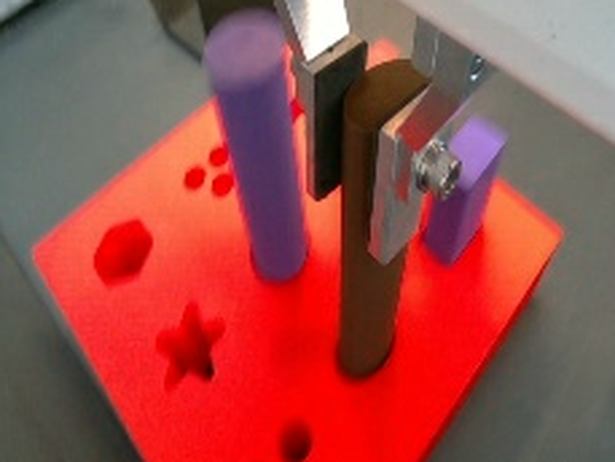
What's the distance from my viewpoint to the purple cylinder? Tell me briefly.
Seen from the camera, the purple cylinder lies at a depth of 17.5 centimetres.
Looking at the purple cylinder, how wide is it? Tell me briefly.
Measured across, the purple cylinder comes to 2.9 centimetres.
